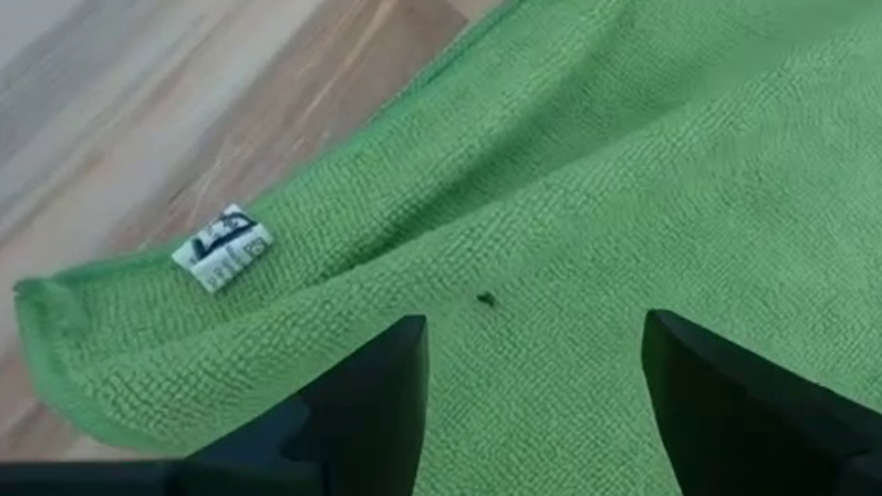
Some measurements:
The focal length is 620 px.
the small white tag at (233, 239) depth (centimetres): 15
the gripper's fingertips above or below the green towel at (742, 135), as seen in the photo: below
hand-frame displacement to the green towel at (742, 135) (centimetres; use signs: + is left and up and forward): -7, +2, +8
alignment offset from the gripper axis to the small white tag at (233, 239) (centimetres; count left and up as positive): +7, +0
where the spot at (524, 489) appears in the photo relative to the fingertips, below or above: below
